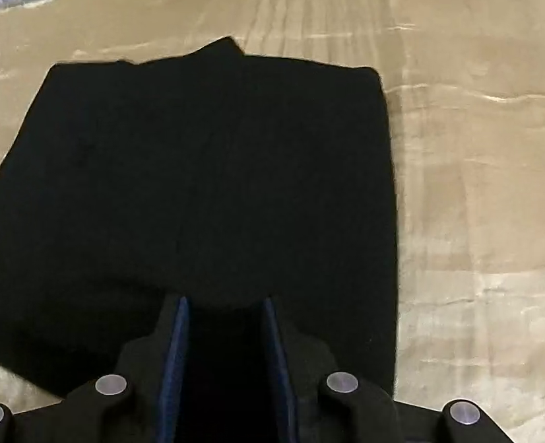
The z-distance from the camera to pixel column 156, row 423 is 2.7 inches.
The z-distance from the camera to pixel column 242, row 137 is 6.9 inches.
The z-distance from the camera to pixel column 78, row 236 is 5.8 inches.
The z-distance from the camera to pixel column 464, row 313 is 5.3 inches.
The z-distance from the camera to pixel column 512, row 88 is 8.6 inches.
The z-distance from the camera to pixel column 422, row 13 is 11.4 inches.
